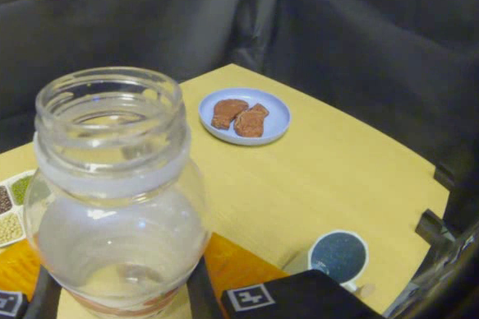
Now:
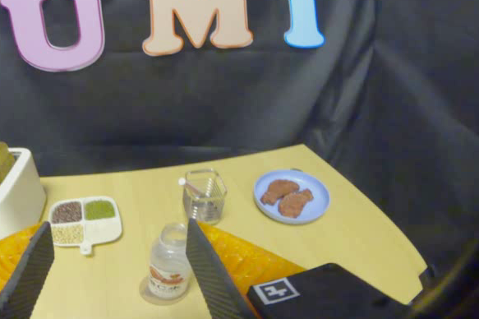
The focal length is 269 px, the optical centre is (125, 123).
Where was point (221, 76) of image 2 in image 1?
[126, 9]
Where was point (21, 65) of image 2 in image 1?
out of view
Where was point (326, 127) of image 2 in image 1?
[250, 43]
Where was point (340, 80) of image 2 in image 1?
[254, 0]
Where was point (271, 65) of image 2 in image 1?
out of view
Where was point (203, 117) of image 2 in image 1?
[115, 58]
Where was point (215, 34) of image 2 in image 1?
out of view
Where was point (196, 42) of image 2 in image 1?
out of view
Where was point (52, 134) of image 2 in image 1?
out of view
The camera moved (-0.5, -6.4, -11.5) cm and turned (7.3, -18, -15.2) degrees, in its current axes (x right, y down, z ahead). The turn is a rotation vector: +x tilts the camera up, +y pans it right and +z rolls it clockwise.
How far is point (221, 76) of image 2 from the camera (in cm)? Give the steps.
Same point in image 1: (126, 9)
Lens distortion: too large to triangulate
Depth: about 76.0 cm
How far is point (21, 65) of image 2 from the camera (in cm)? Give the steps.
Same point in image 1: out of view, so can't triangulate
Depth: about 70.4 cm
